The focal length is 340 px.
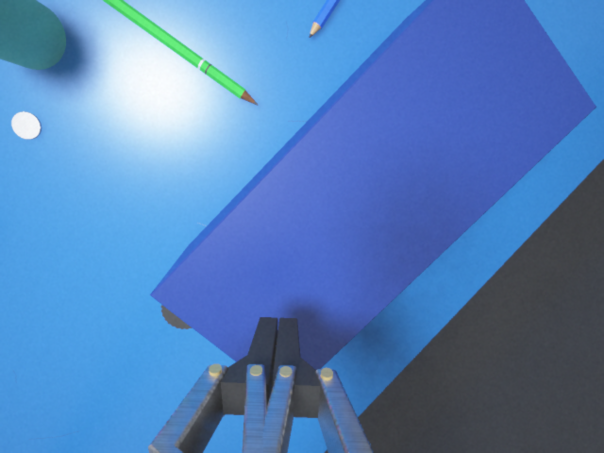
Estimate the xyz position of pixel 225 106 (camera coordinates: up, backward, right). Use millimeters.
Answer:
(92, -264, -59)

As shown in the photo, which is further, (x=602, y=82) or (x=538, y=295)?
(x=538, y=295)

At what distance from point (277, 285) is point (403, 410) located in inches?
10.88

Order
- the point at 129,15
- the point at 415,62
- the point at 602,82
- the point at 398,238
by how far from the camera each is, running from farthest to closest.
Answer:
the point at 602,82
the point at 129,15
the point at 398,238
the point at 415,62

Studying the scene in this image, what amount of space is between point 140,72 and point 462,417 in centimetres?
39.9

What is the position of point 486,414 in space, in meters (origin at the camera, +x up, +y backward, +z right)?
(-0.165, -0.302, 0.162)

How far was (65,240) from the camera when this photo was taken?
27.4 centimetres

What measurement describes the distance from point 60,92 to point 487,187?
295 mm

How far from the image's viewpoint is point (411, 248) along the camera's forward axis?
7.83 inches

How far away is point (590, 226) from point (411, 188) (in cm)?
27.1

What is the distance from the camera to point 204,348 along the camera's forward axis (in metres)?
0.308

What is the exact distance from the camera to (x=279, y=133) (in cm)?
27.3

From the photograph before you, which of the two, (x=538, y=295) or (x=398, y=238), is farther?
(x=538, y=295)

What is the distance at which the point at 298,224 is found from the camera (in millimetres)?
189

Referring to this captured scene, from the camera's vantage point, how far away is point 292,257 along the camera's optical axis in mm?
192

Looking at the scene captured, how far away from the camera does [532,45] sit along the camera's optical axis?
180mm

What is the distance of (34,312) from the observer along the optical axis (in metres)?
0.285
